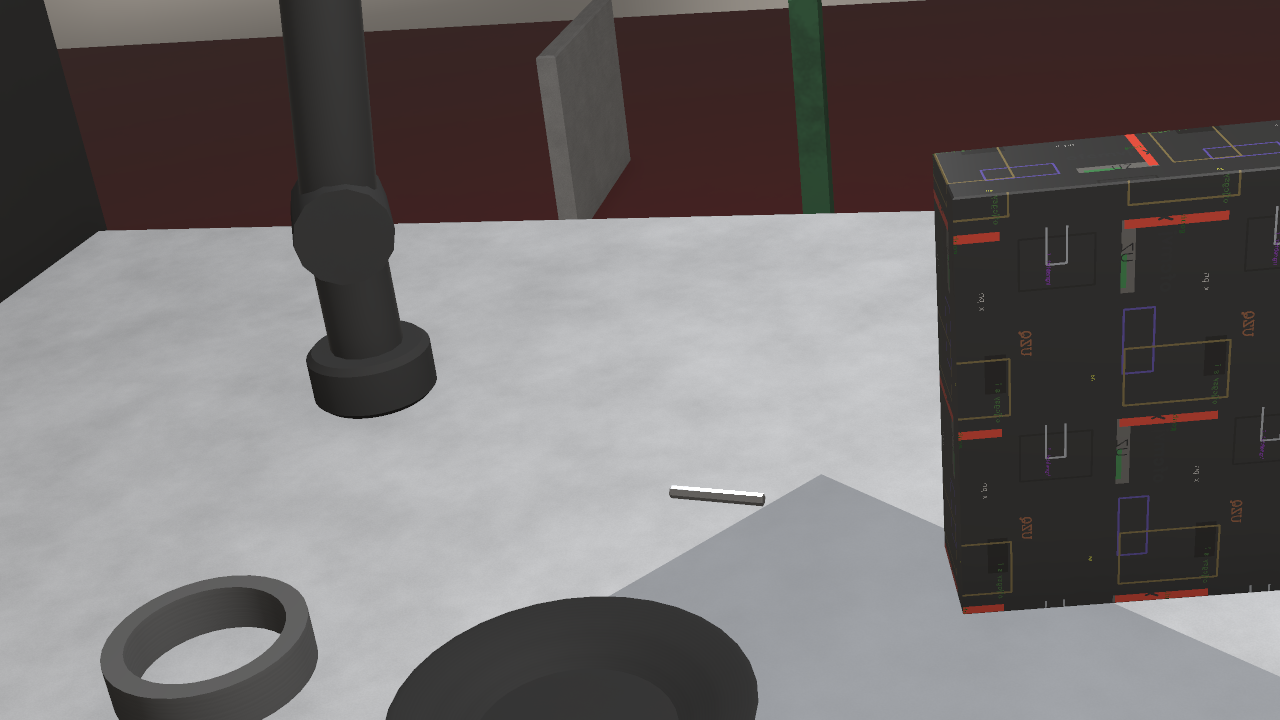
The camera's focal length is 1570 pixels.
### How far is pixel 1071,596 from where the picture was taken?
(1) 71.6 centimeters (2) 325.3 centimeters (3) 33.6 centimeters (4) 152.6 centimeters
(1) 71.6 centimeters

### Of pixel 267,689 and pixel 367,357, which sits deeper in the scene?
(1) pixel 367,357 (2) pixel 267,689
(1) pixel 367,357

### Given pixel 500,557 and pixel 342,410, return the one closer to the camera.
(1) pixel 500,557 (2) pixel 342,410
(1) pixel 500,557

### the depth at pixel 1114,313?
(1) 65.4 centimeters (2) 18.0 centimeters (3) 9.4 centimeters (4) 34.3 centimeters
(1) 65.4 centimeters

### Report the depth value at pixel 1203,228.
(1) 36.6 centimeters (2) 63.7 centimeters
(2) 63.7 centimeters

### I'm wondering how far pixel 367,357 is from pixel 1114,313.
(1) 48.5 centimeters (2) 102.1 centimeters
(1) 48.5 centimeters

